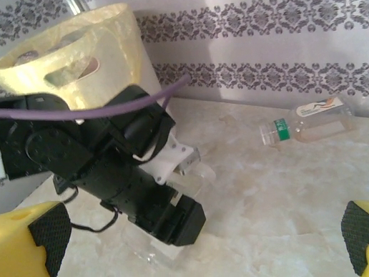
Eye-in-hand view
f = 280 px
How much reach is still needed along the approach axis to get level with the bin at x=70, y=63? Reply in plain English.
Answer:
Approximately 0.349 metres.
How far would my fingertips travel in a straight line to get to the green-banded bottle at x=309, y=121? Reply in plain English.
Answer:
Close to 0.436 metres.
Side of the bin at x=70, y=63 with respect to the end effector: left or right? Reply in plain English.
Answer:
I'd say left.
